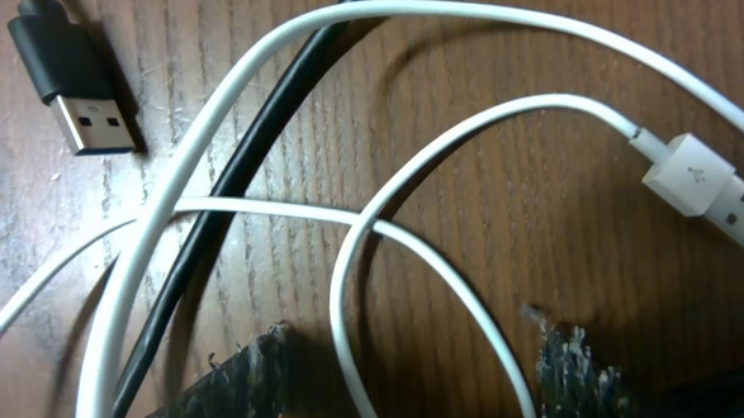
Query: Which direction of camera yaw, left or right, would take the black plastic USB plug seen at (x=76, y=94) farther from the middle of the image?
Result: right
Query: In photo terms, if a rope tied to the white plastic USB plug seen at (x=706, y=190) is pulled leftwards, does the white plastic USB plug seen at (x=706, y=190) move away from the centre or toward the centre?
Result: toward the centre
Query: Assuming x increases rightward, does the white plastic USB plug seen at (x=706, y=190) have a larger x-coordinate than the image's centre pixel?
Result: yes
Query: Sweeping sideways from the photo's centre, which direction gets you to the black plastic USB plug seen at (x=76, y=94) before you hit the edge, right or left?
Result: left
